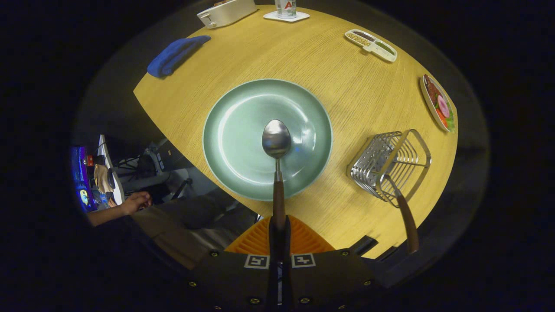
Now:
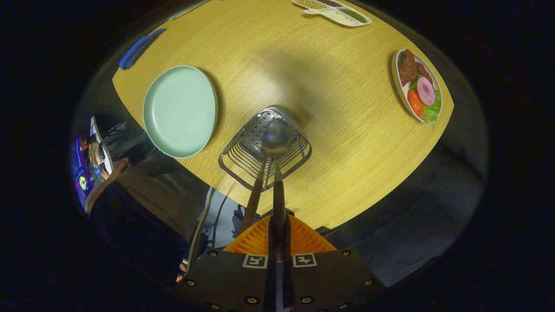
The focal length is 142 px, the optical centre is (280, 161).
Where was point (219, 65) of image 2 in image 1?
[312, 91]
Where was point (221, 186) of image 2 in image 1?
hidden
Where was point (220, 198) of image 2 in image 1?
hidden
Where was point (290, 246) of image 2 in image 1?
on the gripper
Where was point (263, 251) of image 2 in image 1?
on the gripper
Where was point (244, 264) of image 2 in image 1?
on the gripper
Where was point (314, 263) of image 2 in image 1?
on the gripper
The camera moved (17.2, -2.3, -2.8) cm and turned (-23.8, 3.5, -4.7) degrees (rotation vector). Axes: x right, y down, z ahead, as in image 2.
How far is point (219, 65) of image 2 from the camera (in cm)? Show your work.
In image 1: (312, 91)
Lens distortion: too large to triangulate
Depth by eye ≈ 17.9 cm
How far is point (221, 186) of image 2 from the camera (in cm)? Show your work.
In image 1: hidden, so can't triangulate
Depth by eye ≈ 32.4 cm
